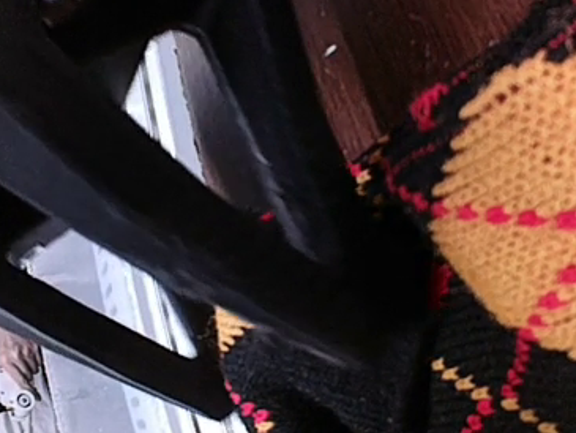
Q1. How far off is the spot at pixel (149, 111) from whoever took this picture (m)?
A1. Looks like 0.196 meters.

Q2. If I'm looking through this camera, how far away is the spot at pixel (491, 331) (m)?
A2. About 0.065 meters.

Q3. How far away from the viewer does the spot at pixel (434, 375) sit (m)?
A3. It's 0.076 meters away.

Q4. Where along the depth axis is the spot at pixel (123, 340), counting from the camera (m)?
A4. I'd estimate 0.106 meters.

